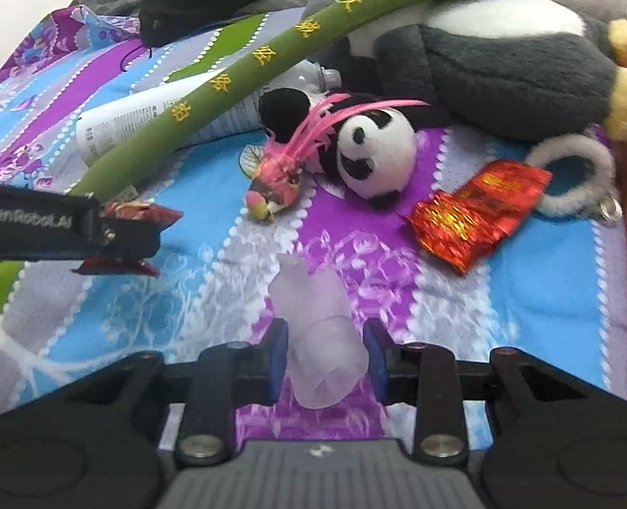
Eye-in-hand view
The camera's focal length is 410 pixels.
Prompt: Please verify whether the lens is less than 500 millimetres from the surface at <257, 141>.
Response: yep

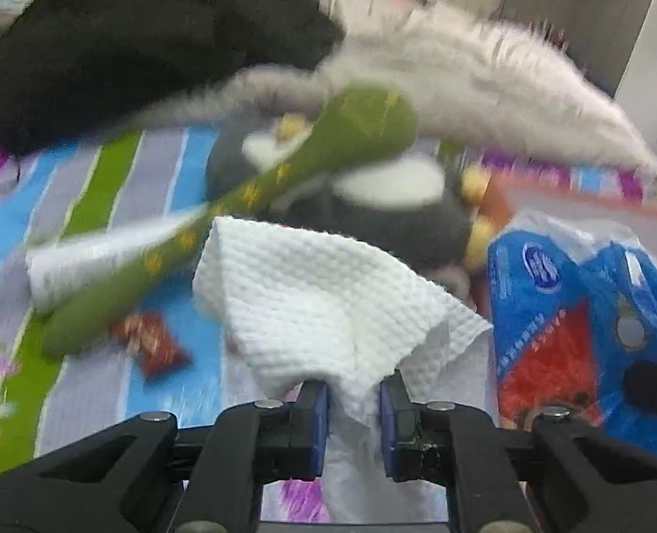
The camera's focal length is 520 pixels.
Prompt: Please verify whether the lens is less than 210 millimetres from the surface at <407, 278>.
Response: yep

